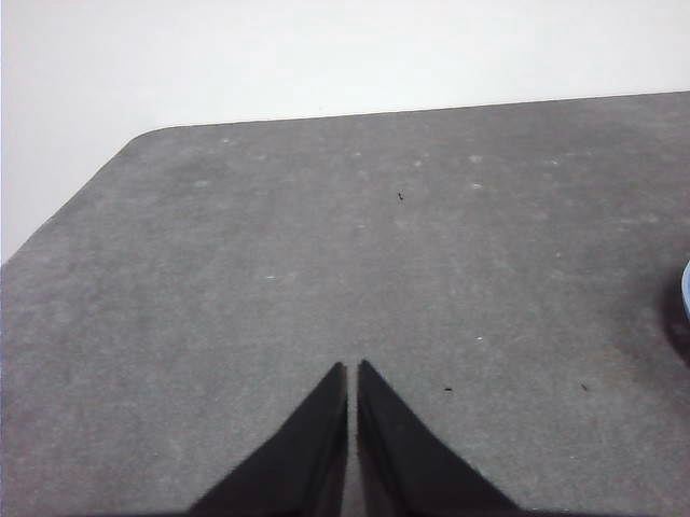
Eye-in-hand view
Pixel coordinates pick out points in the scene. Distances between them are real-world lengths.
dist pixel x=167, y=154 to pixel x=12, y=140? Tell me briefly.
Around 26.8 centimetres.
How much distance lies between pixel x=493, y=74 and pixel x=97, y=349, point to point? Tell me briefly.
59.7 centimetres or so.
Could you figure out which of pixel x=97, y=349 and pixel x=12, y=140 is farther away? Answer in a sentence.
Pixel x=12, y=140, it's more distant.
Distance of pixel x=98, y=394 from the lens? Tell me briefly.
Around 28.2 centimetres.
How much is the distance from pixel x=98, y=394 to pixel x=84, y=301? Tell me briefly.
approx 10.4 centimetres
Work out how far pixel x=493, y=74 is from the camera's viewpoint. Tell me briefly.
Looks like 67.7 centimetres.
